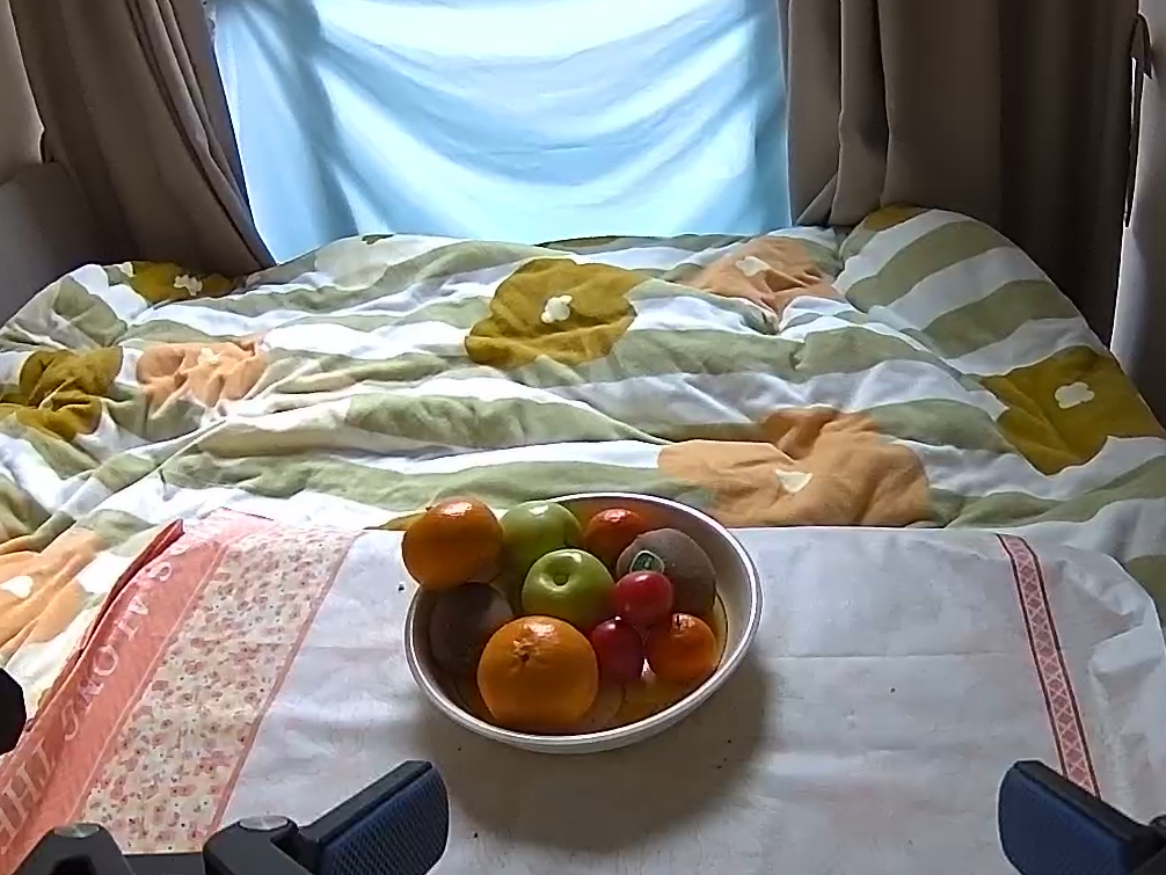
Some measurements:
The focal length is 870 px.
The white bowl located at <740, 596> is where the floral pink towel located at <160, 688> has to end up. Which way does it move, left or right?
Right
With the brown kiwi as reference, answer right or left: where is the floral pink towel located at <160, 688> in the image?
Left
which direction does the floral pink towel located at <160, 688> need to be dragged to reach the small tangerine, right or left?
Right
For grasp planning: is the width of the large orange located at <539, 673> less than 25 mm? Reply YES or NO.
NO
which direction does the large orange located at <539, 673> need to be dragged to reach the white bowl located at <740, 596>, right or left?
Right
